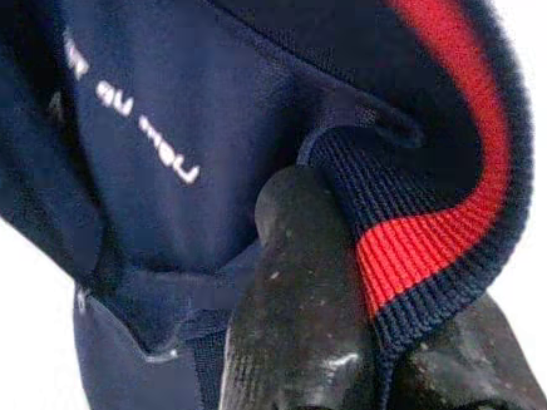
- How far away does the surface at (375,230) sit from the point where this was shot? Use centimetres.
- 7.0 centimetres
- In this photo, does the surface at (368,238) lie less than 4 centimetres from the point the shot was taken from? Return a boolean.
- False
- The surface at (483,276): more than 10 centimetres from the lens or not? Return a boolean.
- False
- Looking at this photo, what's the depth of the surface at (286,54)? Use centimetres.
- 8.5 centimetres
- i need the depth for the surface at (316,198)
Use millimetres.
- 82 millimetres
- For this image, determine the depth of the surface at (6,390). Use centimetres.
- 72.4 centimetres
